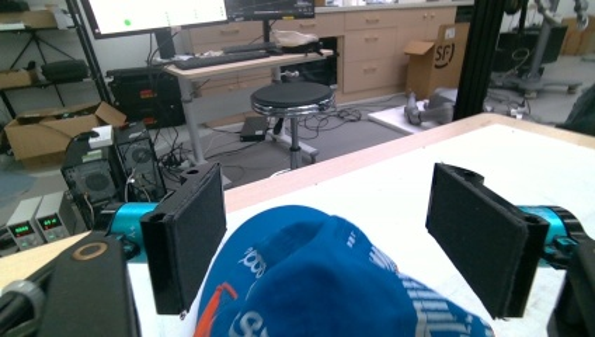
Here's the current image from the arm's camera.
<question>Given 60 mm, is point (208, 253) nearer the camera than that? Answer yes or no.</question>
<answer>no</answer>
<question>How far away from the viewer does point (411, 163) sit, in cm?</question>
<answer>roughly 43.9 cm</answer>
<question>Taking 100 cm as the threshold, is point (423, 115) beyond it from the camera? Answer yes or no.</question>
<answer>yes</answer>
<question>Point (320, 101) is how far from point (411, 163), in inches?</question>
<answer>roughly 27.4 in</answer>
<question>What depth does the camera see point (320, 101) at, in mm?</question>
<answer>roughly 1090 mm</answer>
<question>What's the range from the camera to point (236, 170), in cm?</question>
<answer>roughly 184.0 cm</answer>
